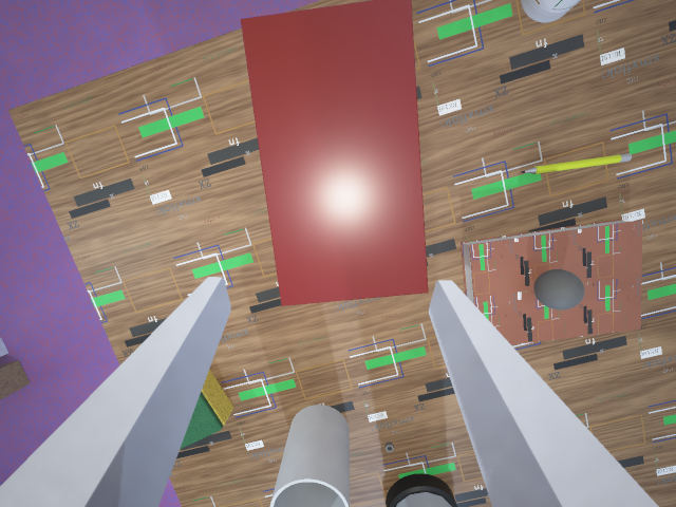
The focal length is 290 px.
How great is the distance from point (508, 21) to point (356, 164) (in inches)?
9.13

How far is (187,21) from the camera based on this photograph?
1055mm

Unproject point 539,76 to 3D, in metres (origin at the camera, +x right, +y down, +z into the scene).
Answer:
(0.205, -0.180, 0.293)

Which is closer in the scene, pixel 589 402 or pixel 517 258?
pixel 517 258

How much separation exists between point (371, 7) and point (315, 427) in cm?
39.3

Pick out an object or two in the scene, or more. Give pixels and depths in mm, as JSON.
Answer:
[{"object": "nut", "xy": [389, 447], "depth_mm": 368}, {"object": "ball", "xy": [559, 289], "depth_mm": 267}, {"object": "box", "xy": [340, 149], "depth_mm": 222}, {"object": "mug", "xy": [315, 461], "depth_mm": 282}, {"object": "book", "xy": [578, 251], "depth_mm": 296}, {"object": "pen", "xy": [579, 164], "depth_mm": 298}]

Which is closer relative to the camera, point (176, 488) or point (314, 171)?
point (314, 171)

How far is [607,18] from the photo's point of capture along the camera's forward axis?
283mm

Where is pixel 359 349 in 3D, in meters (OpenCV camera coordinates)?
(0.026, 0.115, 0.348)

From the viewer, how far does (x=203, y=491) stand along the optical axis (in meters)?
0.39

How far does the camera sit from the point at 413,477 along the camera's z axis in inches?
14.52

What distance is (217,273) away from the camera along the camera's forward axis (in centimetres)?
33.8

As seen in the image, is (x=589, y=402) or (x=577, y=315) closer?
(x=577, y=315)

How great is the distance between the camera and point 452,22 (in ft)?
0.94

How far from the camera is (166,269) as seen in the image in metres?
0.34

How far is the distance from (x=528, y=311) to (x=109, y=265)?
0.48 m

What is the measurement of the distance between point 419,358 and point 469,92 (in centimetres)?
30.0

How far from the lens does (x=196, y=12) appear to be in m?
1.05
